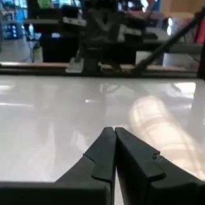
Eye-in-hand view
farther object (the spot at pixel <141, 71> | the roll @ <166, 124>) = spot at pixel <141, 71>
the spot at pixel <109, 37> camera range (inches) = 18.2
measured depth of the spot at pixel <36, 32> (inches) = 43.0
foreground pick, the spot at pixel <114, 126> vs the spot at pixel <24, 64> = spot at pixel <114, 126>
3D dist the spot at pixel <57, 177> to the roll @ <166, 124> (inches) = 6.4
measured distance the spot at pixel <109, 37> to the spot at pixel <36, 32> (inches) = 29.8
more distant: the spot at pixel <37, 19> or the spot at pixel <57, 177> = spot at pixel <37, 19>
